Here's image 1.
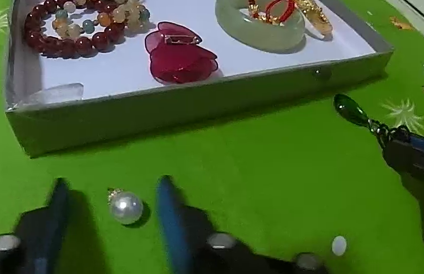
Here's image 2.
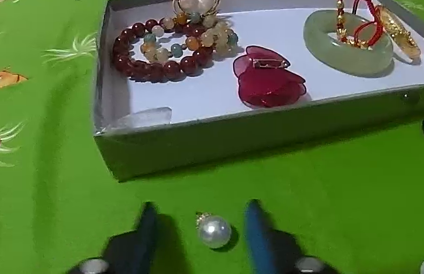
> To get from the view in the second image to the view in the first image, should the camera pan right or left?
right
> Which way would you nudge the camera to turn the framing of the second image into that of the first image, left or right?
right
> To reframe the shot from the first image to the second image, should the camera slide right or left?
left
